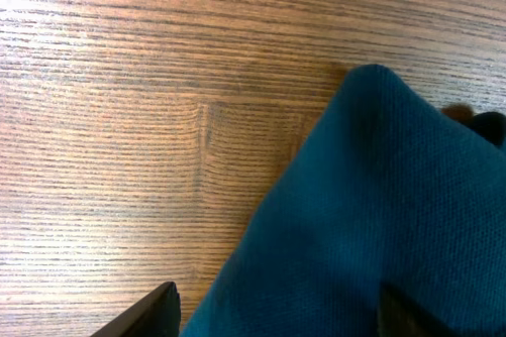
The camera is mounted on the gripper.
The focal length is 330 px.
(1) Please check if the fingers are aligned to the teal cloth at <413, 203> within 3 cm.
Solution: Nope.
(2) Please estimate how far the teal cloth at <413, 203> lies ahead of the gripper tips along its pointing axis. Tell me briefly.
Solution: The approach-axis offset between the TCP and the teal cloth at <413, 203> is 1 cm.
